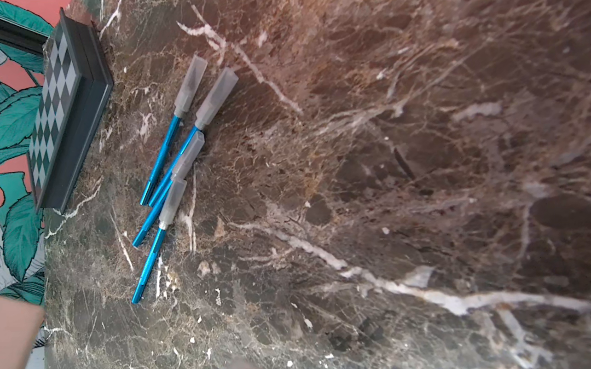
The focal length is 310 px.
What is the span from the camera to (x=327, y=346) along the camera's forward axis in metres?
0.17

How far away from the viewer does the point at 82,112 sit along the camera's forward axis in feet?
1.19

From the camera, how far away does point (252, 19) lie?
228 mm

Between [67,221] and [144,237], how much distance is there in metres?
0.26

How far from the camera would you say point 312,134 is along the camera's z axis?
0.623ft

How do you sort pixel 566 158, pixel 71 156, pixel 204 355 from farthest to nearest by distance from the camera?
pixel 71 156 > pixel 204 355 > pixel 566 158

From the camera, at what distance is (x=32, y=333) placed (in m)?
0.05

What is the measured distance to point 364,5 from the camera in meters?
0.18

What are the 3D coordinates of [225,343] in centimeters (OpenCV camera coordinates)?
(-5.3, 11.1, 21.5)

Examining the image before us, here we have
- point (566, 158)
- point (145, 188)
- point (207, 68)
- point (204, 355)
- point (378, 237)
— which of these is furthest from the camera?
point (145, 188)

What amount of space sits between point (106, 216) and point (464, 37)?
0.38 meters

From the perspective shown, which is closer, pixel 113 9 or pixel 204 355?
pixel 204 355

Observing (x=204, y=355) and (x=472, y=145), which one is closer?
(x=472, y=145)

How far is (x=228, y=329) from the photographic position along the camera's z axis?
0.703 feet

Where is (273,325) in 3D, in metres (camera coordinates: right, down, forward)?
(-0.015, 0.086, 0.191)

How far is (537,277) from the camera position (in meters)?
0.13

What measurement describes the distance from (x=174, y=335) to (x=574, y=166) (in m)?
0.27

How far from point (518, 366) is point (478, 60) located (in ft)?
0.37

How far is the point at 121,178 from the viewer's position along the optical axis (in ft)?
1.10

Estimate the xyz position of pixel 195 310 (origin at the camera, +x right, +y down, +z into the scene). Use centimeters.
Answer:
(-8.3, 9.8, 23.7)

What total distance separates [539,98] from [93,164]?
44.1 cm

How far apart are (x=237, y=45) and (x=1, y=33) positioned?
2.014ft

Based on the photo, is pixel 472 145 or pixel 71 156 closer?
pixel 472 145
